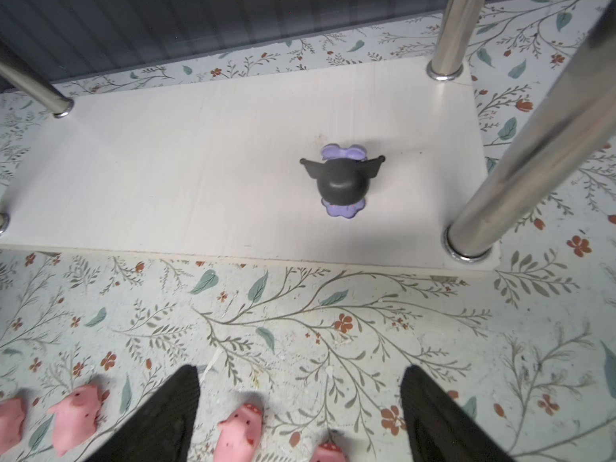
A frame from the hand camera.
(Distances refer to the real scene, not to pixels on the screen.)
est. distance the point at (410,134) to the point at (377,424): 8.7 inches
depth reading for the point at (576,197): 9.7 inches
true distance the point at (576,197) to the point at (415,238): 6.9 inches
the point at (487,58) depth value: 12.7 inches
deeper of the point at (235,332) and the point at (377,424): the point at (235,332)
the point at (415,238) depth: 7.6 inches
